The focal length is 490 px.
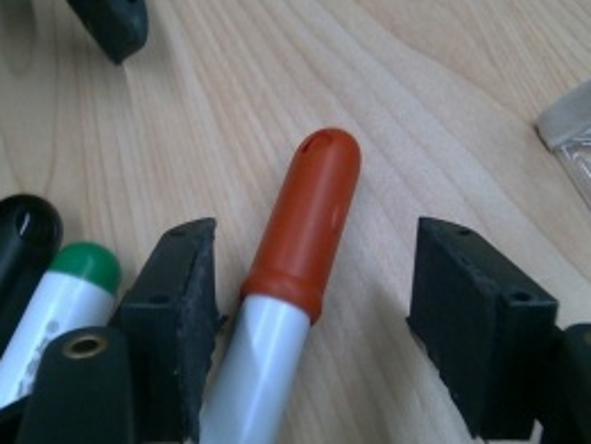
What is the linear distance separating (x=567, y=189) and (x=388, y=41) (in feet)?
0.219

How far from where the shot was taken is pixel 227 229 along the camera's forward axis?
0.386 ft

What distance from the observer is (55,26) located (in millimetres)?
145

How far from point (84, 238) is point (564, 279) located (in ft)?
0.374

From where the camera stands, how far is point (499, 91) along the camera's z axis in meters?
0.147

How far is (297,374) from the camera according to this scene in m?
0.103

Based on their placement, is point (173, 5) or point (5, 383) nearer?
point (5, 383)

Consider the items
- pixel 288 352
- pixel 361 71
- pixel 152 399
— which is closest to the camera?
pixel 152 399

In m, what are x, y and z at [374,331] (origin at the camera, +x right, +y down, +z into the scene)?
(0.017, 0.024, 0.109)

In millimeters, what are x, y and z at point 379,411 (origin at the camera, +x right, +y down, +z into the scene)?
(17, 39, 101)

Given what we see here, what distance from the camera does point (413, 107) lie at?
0.141m

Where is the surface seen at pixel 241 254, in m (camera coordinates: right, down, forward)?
(-0.013, 0.008, 0.115)

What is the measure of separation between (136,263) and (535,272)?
0.308ft

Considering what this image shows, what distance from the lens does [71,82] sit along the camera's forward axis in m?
0.136

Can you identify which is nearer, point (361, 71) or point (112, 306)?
point (112, 306)

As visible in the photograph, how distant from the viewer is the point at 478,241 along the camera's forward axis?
83 millimetres

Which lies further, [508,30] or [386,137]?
[508,30]

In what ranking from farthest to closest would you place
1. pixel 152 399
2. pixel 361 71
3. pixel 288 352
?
pixel 361 71
pixel 288 352
pixel 152 399

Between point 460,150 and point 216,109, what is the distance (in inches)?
2.66

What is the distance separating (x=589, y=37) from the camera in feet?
0.529

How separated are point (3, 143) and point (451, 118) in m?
0.121

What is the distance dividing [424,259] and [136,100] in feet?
0.296

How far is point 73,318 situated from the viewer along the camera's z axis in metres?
0.091
